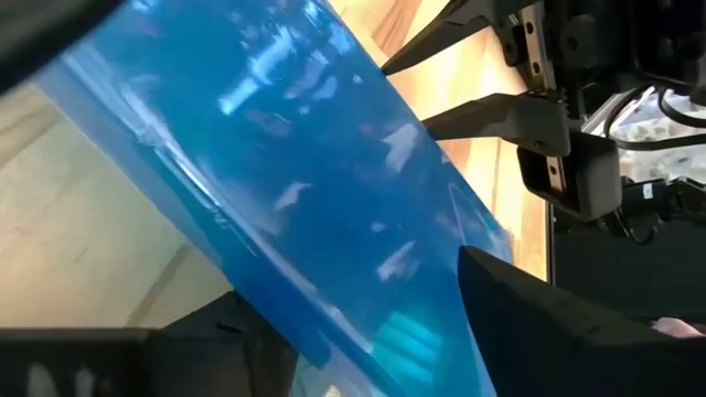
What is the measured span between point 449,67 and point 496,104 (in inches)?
4.62

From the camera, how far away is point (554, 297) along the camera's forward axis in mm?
72

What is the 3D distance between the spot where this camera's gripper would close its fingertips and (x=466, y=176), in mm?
168

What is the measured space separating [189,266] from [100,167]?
0.121 ft

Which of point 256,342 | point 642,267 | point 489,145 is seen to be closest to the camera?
point 256,342

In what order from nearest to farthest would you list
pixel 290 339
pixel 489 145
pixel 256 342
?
pixel 256 342 < pixel 290 339 < pixel 489 145

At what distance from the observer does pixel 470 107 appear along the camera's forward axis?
187 millimetres

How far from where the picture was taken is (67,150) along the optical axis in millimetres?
94

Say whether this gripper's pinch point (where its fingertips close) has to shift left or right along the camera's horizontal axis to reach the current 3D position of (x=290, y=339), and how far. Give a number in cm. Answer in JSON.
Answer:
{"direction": "left", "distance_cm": 2.6}

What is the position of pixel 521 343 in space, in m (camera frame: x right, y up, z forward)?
(0.034, -0.029, 0.073)

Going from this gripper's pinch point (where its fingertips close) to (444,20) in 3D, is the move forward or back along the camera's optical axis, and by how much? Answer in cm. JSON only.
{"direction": "forward", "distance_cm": 5.3}

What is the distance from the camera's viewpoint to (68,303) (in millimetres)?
86

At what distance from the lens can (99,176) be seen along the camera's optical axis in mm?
98

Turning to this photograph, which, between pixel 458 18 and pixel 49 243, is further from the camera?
pixel 458 18

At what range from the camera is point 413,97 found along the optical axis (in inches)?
9.09

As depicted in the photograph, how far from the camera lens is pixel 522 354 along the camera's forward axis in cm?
7.4

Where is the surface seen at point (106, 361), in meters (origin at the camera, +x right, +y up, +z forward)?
(-0.025, -0.016, 0.035)

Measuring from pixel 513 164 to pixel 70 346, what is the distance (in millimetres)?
349

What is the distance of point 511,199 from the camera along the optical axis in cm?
30.7

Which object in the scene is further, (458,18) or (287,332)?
(458,18)

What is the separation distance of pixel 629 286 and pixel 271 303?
61.79 inches

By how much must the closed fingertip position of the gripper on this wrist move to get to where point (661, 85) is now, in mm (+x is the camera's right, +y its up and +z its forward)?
(120, 69, 41)

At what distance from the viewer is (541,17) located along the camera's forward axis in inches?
6.65

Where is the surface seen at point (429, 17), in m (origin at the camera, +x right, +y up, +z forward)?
(0.058, 0.146, 0.280)

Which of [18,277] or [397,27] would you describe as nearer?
[18,277]

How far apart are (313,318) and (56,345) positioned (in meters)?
0.047
